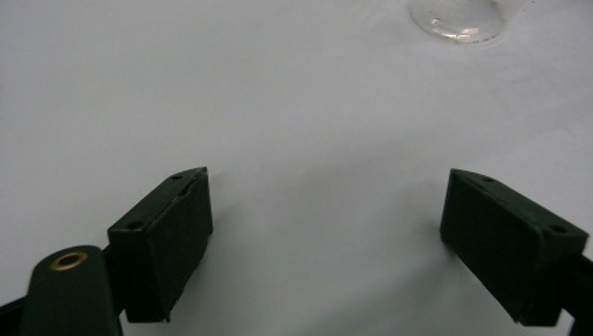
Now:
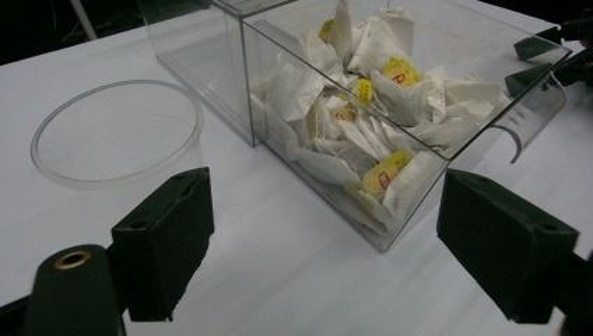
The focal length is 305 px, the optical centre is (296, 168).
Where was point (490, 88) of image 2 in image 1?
out of view
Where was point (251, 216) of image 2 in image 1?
[556, 15]
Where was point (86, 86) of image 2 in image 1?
out of view
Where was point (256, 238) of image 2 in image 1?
[572, 39]
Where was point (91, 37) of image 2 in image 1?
out of view
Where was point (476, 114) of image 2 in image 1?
out of view
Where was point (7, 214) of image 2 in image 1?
out of view
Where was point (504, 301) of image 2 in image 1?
on the gripper
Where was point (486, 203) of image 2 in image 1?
on the gripper
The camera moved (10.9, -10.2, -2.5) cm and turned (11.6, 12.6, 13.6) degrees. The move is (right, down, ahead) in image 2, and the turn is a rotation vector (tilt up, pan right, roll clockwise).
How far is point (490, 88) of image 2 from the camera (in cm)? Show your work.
In image 1: out of view, so can't triangulate
Depth by eye: about 19.3 cm
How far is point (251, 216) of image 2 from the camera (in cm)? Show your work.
In image 1: (556, 15)
Lens distortion: small
Without the rotation = (556, 15) rotated by (-11.6, -12.6, -13.6) degrees = (416, 62)
Parallax in x = 416 - 251 = 165 px
Pixels from centre = 416 - 296 = 120 px
Depth = (focal length * move right - pixels from centre * move ahead) / parallax = (305 * 10.9 - 120 * (-2.5)) / 165 = (3324.5 - (-300)) / 165 = 3624.5 / 165 = 22.0 cm
